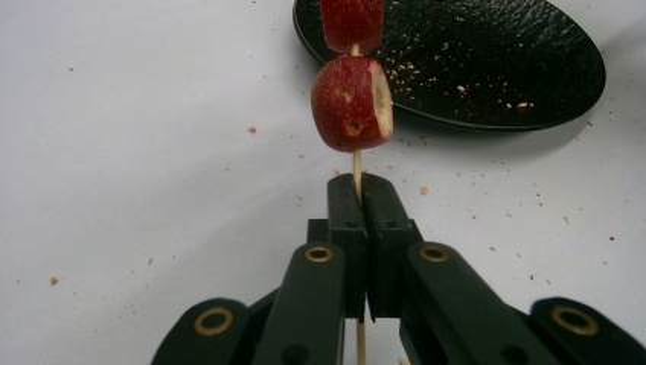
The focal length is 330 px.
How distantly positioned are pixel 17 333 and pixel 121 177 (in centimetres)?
7.0

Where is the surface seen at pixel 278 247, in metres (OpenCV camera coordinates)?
(-0.020, 0.028, 0.143)

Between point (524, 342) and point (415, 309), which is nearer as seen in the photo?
point (524, 342)

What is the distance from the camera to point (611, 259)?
0.15m

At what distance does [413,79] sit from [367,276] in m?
0.16

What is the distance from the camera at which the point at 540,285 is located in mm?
143

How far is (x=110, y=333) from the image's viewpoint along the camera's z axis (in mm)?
118

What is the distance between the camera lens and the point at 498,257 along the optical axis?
149 millimetres

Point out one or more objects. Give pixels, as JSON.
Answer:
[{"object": "thin wooden skewer", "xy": [355, 163]}]

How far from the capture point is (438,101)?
18.8 centimetres

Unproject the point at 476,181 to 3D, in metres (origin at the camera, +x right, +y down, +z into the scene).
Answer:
(0.081, -0.001, 0.174)

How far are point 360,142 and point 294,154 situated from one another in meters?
0.09

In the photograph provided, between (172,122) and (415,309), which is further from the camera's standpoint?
(172,122)

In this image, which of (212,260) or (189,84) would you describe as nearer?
(212,260)

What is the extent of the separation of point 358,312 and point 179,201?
107 millimetres

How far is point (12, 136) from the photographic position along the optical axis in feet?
0.55

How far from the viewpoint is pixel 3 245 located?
0.13m

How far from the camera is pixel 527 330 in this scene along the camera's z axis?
0.05m
